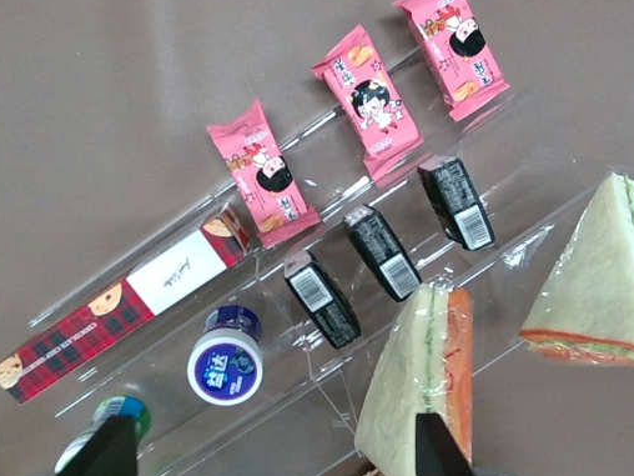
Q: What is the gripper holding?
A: The gripper doesn't appear to be holding anything.
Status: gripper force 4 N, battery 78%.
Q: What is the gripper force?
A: The gripper force is 4 N.
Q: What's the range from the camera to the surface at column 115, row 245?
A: 0.495 m
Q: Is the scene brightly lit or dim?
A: The scene is fairly evenly lit, with some glare on the clear plastic.
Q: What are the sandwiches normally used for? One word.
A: Eating
